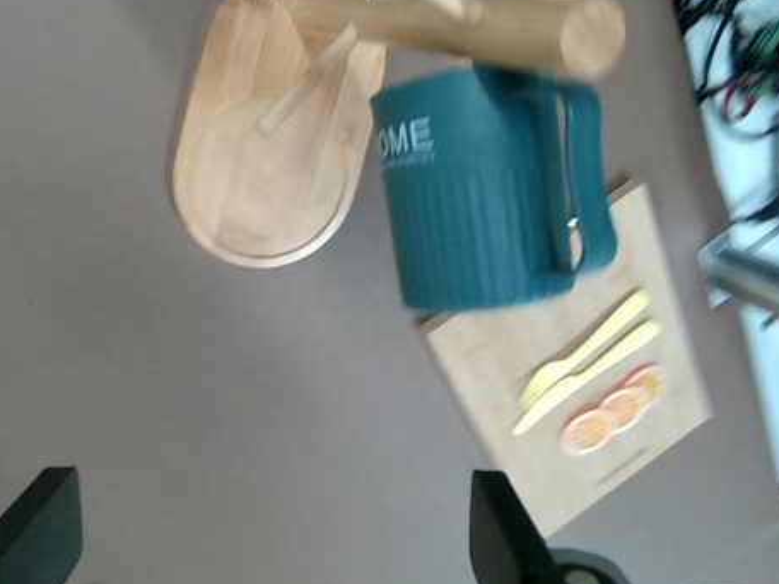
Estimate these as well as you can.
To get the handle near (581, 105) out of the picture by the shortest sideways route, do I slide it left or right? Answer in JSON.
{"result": "right"}
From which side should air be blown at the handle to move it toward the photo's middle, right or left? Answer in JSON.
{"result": "right"}
